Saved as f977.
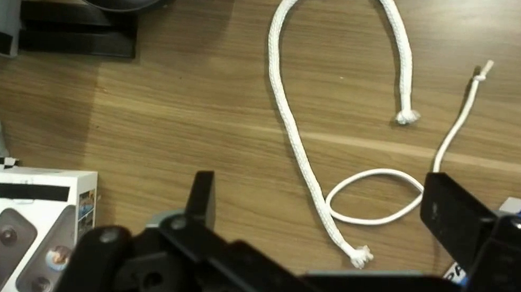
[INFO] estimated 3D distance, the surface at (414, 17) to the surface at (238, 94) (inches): 10.0
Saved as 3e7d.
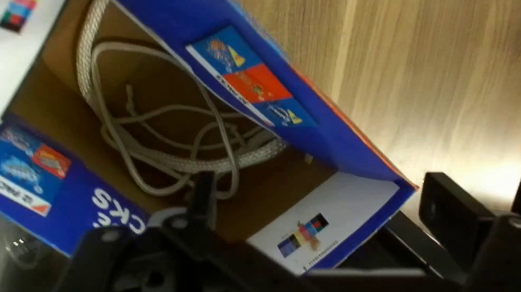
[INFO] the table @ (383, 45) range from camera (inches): 17.9
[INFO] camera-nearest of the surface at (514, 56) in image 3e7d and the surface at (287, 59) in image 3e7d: surface at (287, 59) in image 3e7d
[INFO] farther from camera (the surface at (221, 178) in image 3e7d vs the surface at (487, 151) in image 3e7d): surface at (487, 151) in image 3e7d
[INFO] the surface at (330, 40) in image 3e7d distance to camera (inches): 17.5
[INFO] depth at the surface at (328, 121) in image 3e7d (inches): 9.0
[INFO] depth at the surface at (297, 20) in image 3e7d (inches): 16.9
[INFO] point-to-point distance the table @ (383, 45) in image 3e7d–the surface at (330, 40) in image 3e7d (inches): 2.5
